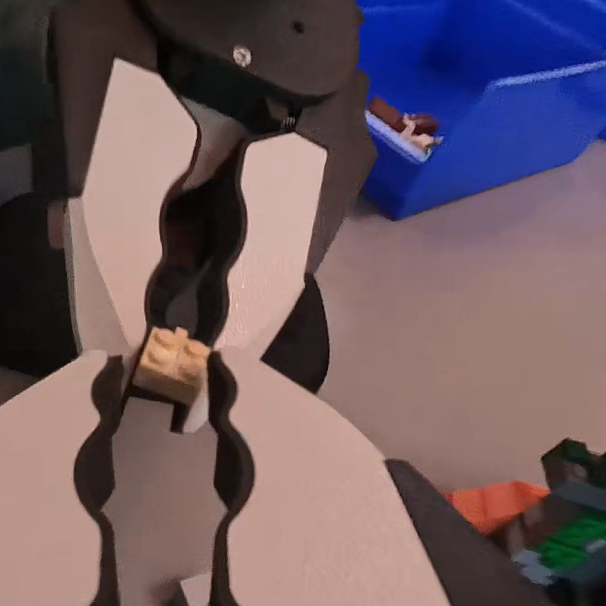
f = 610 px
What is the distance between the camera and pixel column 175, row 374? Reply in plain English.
14.2 centimeters or so.
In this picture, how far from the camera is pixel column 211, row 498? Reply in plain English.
Close to 24.1 centimeters.
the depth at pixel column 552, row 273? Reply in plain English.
Close to 48.1 centimeters.
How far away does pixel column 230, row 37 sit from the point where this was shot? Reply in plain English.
It's about 18.0 centimeters away.
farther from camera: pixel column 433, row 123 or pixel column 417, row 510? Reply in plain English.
That's pixel column 433, row 123.
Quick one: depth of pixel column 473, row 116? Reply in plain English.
The camera is 40.1 centimeters from pixel column 473, row 116.
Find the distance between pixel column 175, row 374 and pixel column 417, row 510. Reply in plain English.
They're about 7.3 centimeters apart.
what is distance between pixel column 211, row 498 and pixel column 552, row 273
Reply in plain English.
It's about 32.7 centimeters.
